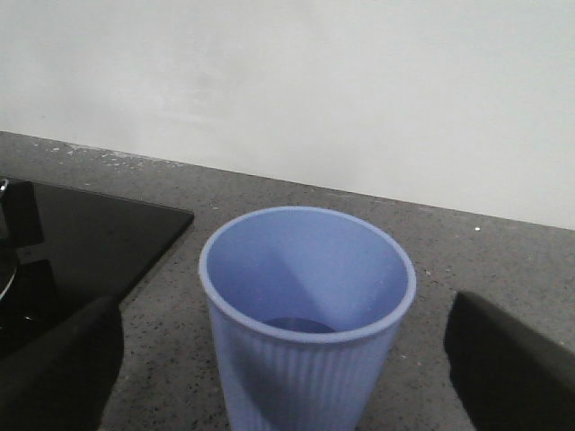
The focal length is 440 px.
The pale blue cup: nearer than 6 centimeters to the end effector's fingertips? True or false?
False.
